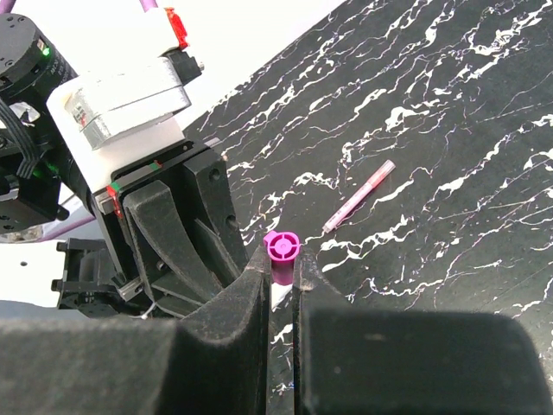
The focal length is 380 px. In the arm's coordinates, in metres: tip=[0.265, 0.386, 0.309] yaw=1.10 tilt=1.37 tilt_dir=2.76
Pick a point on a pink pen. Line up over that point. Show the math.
Pink pen: at (387, 168)
Going straight down, the gripper lands at: (407, 347)
Offset right in the image ≈ 0.005 m (as if seen from straight overhead; perspective puts the point's pixel left of the landing spot)
Offset up in the image ≈ 0.210 m
Image right, in the arm's axes = (cos(yaw), sin(yaw)) = (cos(1.10), sin(1.10)) = (0.454, 0.891)
Image up, in the arm's axes = (-sin(yaw), cos(yaw)) = (-0.891, 0.454)
Move = offset right · image right + offset up · image up = 0.005 · (0.454, 0.891) + 0.210 · (-0.891, 0.454) = (-0.185, 0.100) m
Goal = tip + move = (0.265, 0.386) + (-0.185, 0.100) = (0.080, 0.486) m
Distance to move = √((-0.185)² + 0.100²) = 0.210 m
Lined up to begin with (within 0.02 m)? 0.210 ≥ 0.02, so no
